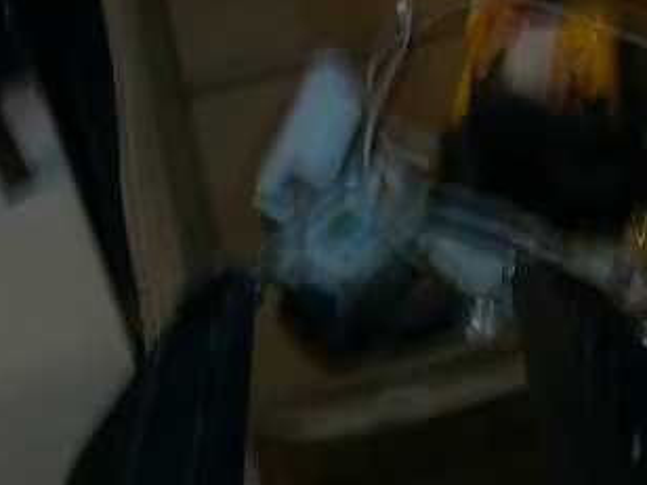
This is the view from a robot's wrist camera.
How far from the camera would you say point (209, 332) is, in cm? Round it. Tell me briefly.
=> The distance from the camera to point (209, 332) is 9 cm.
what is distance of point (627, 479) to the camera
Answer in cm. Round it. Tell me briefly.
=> Relative to the camera, point (627, 479) sits at a depth of 8 cm.
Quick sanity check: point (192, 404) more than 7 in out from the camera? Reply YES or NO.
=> NO.
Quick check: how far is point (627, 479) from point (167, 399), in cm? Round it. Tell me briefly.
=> The straight-line distance between point (627, 479) and point (167, 399) is 4 cm.
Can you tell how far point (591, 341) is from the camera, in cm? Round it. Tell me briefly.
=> The distance between the lens and point (591, 341) is 9 cm.
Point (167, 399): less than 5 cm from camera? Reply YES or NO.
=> NO.
